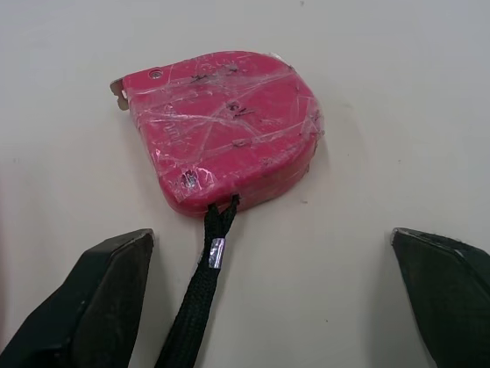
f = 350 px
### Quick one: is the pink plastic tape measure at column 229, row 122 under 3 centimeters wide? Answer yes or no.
no

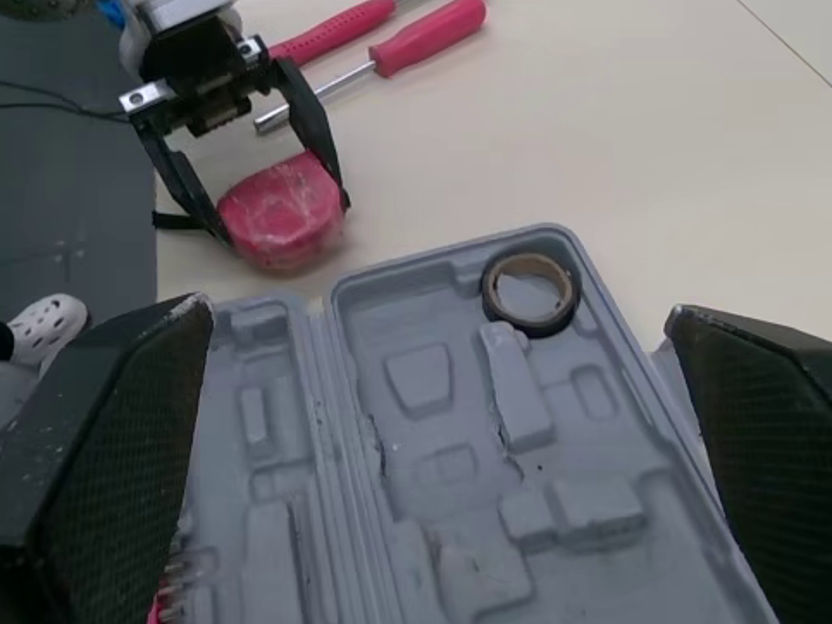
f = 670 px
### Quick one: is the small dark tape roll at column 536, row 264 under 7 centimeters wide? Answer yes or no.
yes

